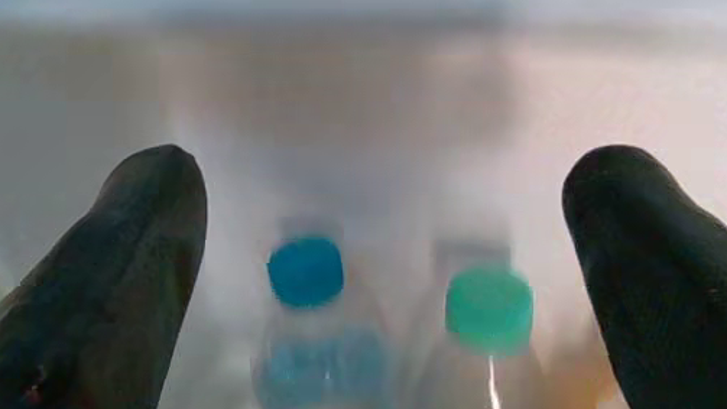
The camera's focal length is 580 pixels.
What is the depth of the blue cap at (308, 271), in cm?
21.8
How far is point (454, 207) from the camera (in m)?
0.214
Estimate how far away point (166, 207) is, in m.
0.081
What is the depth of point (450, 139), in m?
0.201
